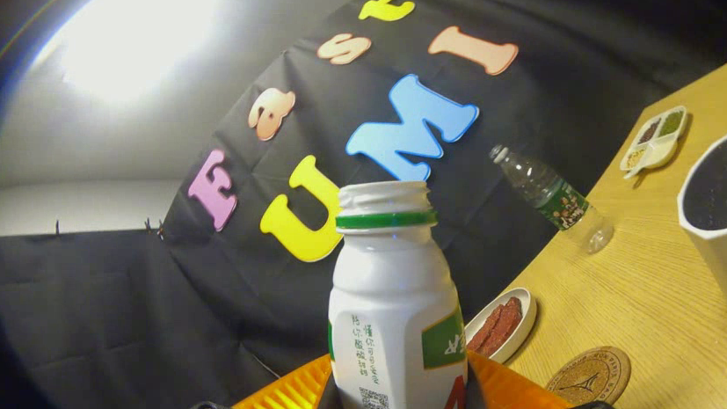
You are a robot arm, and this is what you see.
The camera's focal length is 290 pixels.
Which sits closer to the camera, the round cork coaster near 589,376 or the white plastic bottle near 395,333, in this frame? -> The white plastic bottle, by the look of it.
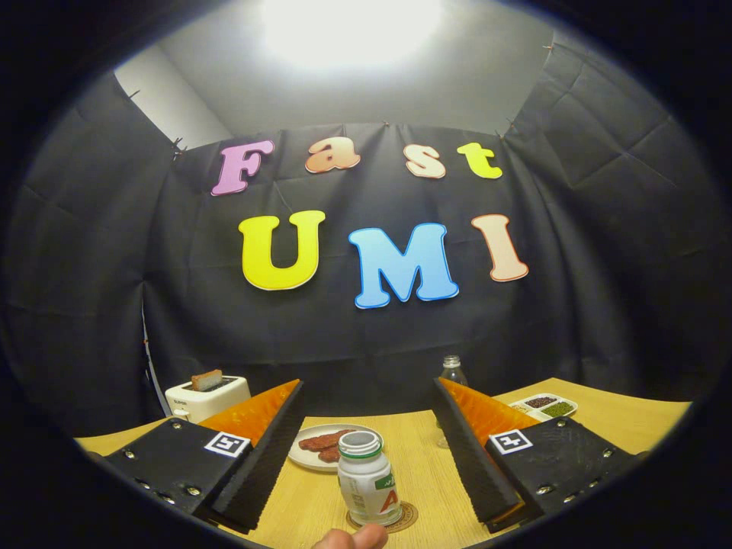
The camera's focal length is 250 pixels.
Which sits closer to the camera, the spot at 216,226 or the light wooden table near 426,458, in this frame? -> The light wooden table near 426,458, by the look of it.
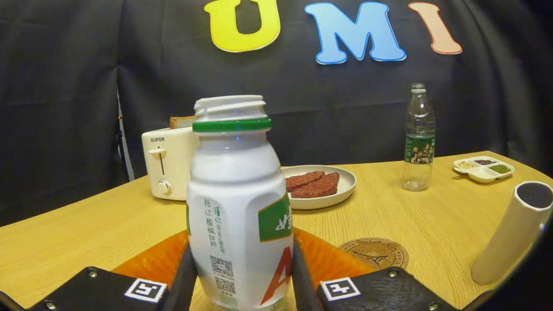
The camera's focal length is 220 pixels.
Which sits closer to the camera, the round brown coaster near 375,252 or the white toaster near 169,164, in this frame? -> The round brown coaster, by the look of it.
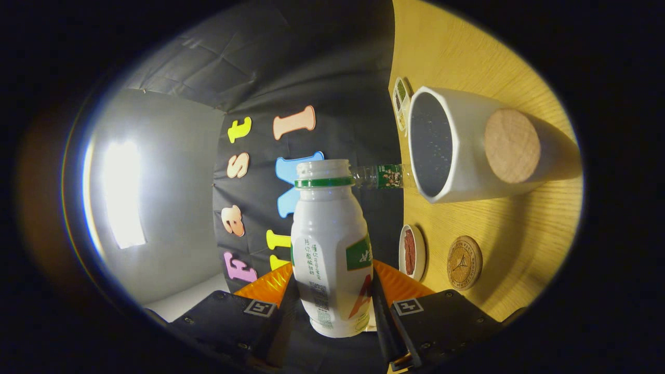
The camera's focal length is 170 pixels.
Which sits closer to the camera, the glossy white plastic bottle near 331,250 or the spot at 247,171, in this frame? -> The glossy white plastic bottle near 331,250, by the look of it.
